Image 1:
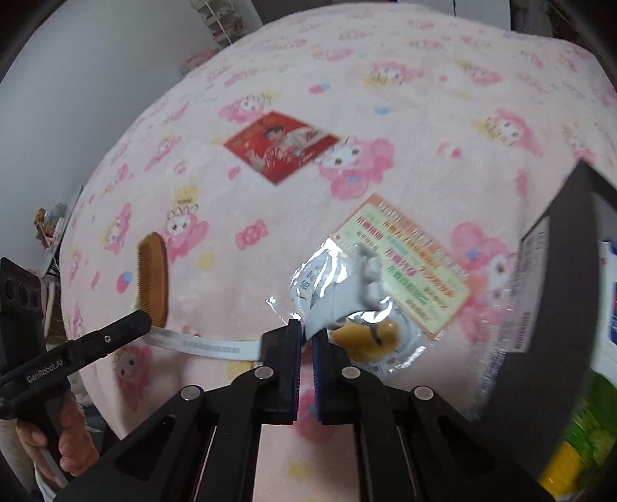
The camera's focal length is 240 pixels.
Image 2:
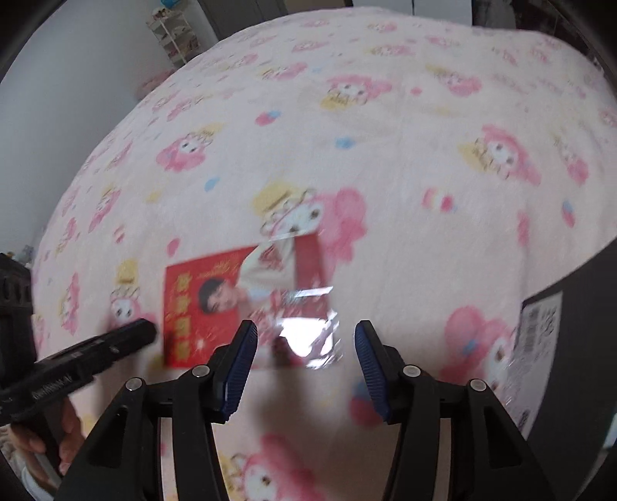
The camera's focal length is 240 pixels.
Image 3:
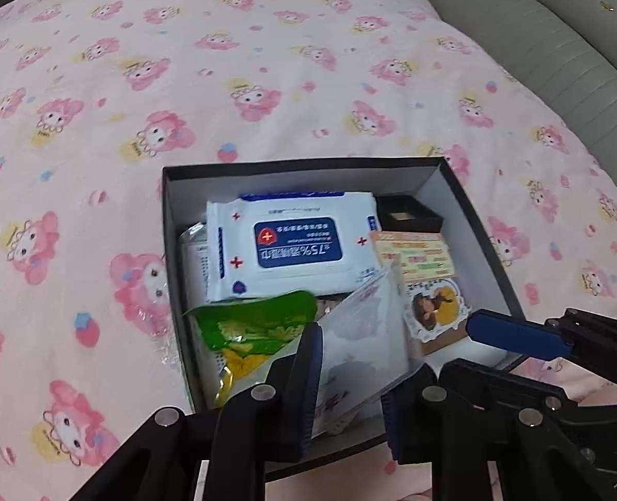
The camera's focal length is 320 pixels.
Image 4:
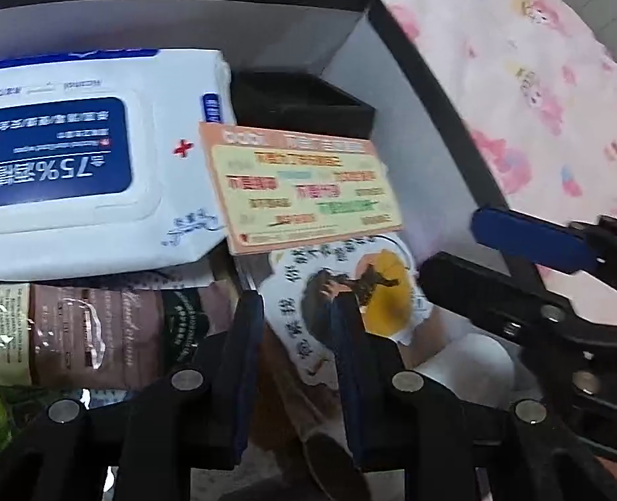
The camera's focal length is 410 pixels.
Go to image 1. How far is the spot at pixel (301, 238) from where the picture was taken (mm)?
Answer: 191 millimeters
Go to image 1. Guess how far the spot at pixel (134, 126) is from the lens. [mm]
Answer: 521 millimeters
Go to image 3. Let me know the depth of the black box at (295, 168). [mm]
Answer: 277 millimeters
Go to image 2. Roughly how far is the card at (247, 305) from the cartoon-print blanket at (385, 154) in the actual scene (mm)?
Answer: 168 millimeters
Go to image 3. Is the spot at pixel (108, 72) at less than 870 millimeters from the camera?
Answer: yes
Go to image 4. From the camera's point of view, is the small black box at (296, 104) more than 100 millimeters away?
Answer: yes
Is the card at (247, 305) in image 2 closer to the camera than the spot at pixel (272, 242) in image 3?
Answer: yes
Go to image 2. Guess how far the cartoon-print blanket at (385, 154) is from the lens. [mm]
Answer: 184 millimeters
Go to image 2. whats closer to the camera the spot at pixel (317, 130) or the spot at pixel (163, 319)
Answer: the spot at pixel (163, 319)
